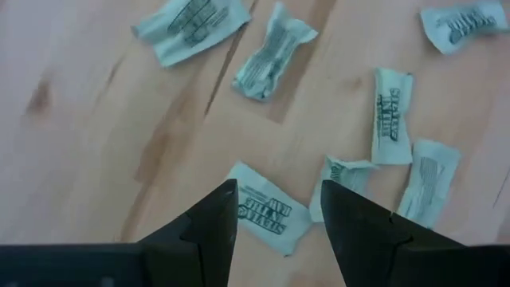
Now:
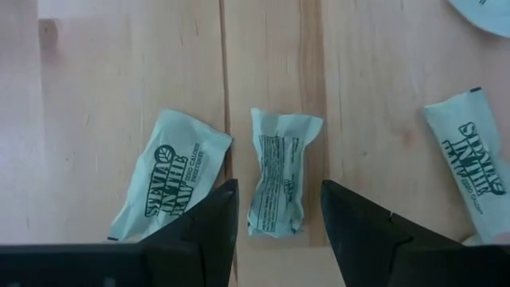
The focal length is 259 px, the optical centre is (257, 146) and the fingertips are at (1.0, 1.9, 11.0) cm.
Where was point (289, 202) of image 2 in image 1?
[269, 76]
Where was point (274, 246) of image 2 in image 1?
[242, 105]
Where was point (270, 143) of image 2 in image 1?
[278, 29]
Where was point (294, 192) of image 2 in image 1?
[276, 70]
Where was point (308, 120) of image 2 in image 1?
[307, 30]
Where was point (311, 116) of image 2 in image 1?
[310, 28]
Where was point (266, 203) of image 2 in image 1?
[255, 66]
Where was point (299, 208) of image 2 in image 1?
[274, 83]
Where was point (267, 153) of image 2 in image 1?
[273, 34]
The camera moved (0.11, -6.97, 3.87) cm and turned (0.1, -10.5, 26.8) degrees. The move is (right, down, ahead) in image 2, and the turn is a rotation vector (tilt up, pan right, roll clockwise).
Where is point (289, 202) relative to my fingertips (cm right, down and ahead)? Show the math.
Match in image 1: (269, 76)
Lens distortion: small
With the camera's turn undone = (269, 76) rotated by (-0.1, 10.5, -26.8) degrees = (282, 67)
Shift in y = 67 - 202 = -135 px
Pixels from centre = 67 - 146 = -79 px
Depth = (focal length * move down - pixels from centre * move ahead) / shift = (259 * (-6.97) - (-79) * 3.87) / (-135) = (-1805.23 - (-305.73)) / (-135) = -1499.5 / (-135) = 11.1 cm
Right of the camera = (x - centre x) * depth / focal length = (289 - 257) * 11.1 / 259 = 1.4 cm
Down from the camera = (y - centre y) * depth / focal length = (202 - 146) * 11.1 / 259 = 2.4 cm
Offset = (right, down, depth) - fingertips = (1.4, 2.4, 11.1) - (1.0, 1.9, 11.0) = (0.4, 0.5, 0.1) cm
If I closed now, would that point be between the fingertips? yes
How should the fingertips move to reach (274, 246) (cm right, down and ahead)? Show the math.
Match in image 1: (242, 105)
Lens distortion: small
With the camera's turn undone = (242, 105) rotated by (-0.1, 10.5, -26.8) degrees = (271, 106)
Shift in y = 106 - 246 = -140 px
Pixels from centre = 106 - 146 = -40 px
Depth = (focal length * move down - pixels from centre * move ahead) / shift = (259 * (-6.97) - (-40) * 3.87) / (-140) = (-1805.23 - (-154.8)) / (-140) = -1650.43 / (-140) = 11.8 cm
Right of the camera = (x - centre x) * depth / focal length = (274 - 257) * 11.8 / 259 = 0.8 cm
Down from the camera = (y - centre y) * depth / focal length = (246 - 146) * 11.8 / 259 = 4.6 cm
Offset = (right, down, depth) - fingertips = (0.8, 4.6, 11.8) - (1.0, 1.9, 11.0) = (-0.2, 2.7, 0.8) cm
If I closed now, would that point be between the fingertips? no
